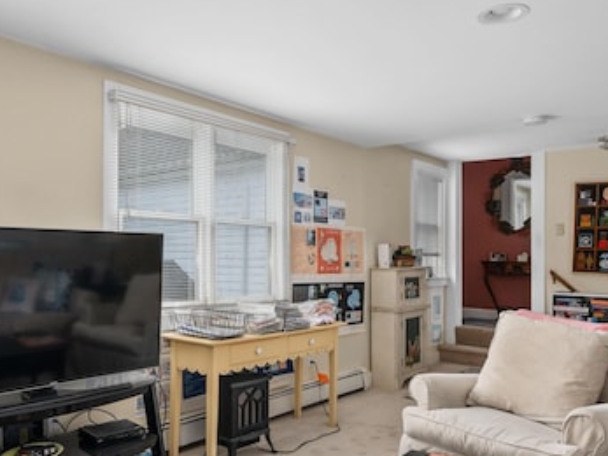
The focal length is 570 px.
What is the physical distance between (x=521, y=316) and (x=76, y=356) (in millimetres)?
2168

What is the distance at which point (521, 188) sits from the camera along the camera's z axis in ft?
25.4

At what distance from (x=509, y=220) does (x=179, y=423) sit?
18.8 ft

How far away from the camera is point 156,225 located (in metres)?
3.31

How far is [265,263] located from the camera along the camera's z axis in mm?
4179

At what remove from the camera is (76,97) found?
2.86m

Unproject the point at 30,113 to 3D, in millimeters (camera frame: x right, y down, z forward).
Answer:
(-1323, -556, 2640)

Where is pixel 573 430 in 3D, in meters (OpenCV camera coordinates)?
(1.00, 0.77, 2.27)

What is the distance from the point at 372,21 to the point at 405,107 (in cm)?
147

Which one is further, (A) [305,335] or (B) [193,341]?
(A) [305,335]

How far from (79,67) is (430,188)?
173 inches

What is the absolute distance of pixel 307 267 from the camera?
4495 mm

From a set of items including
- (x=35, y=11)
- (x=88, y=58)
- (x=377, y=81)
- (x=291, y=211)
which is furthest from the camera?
(x=291, y=211)

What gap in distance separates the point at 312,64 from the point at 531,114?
6.51 feet

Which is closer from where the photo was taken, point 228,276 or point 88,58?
point 88,58

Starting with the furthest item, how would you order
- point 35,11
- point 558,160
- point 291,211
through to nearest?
point 558,160
point 291,211
point 35,11

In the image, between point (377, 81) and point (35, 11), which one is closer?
point (35, 11)

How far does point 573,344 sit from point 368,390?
2615 mm

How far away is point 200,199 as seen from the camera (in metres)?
3.61

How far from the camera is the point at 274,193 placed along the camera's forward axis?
4256 mm

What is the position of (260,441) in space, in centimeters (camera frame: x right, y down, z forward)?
(-29, 136, 357)

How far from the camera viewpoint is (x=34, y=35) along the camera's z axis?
2570 millimetres

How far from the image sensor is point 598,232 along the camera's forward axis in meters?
5.52
